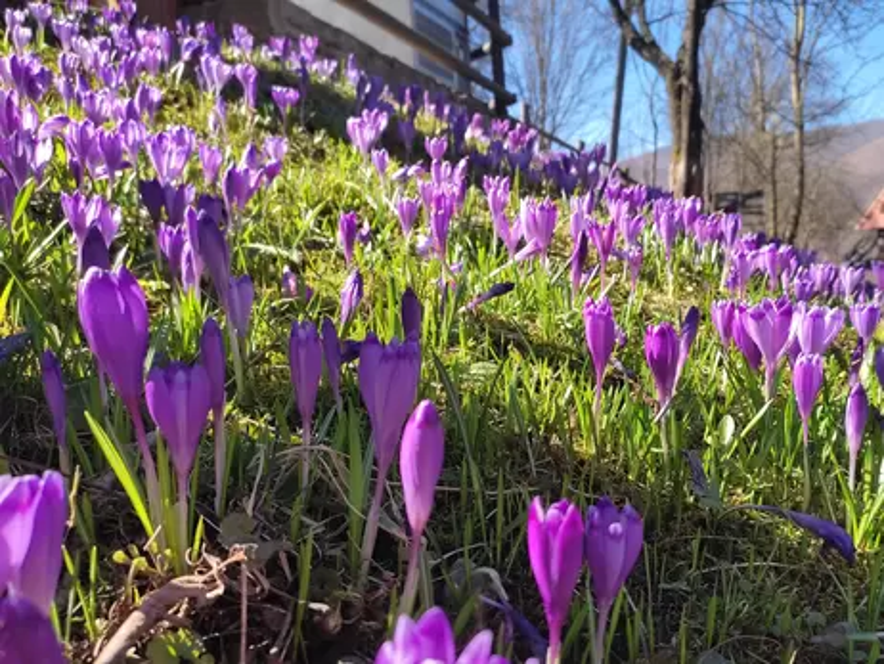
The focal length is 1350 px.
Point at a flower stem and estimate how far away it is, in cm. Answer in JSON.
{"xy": [148, 471], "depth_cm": 43.1}
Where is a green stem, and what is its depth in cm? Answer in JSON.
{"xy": [372, 531], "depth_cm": 45.2}
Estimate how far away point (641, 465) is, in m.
0.597
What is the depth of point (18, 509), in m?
0.323
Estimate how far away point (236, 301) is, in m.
0.560
